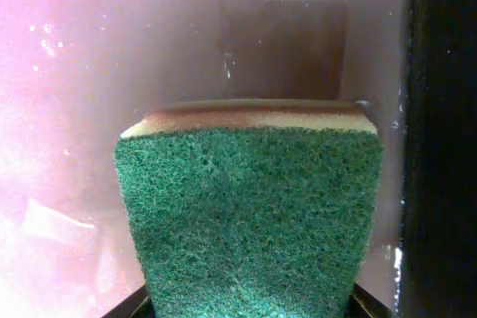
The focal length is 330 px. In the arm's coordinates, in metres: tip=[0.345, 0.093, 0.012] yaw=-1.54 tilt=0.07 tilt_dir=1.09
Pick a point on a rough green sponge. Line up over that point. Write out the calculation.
Rough green sponge: at (248, 198)
Going straight down, the gripper lands at: (250, 296)
Offset right in the picture ≈ 0.001 m
Offset up in the picture ≈ 0.039 m
Picture right, in the arm's axes = (cos(yaw), sin(yaw)) = (cos(-1.54), sin(-1.54)) = (0.031, -1.000)
Picture up, in the arm's axes = (-sin(yaw), cos(yaw)) = (1.000, 0.031)
Move = offset right × picture right + offset up × picture up = 0.001 × (0.031, -1.000) + 0.039 × (1.000, 0.031) = (0.039, 0.000) m
New position = tip + move = (0.345, 0.093) + (0.039, 0.000) = (0.384, 0.093) m
Distance to move = √(0.039² + 0.000²) = 0.039 m
Lined up before the move (within 0.02 m)? 0.039 ≥ 0.02, so no
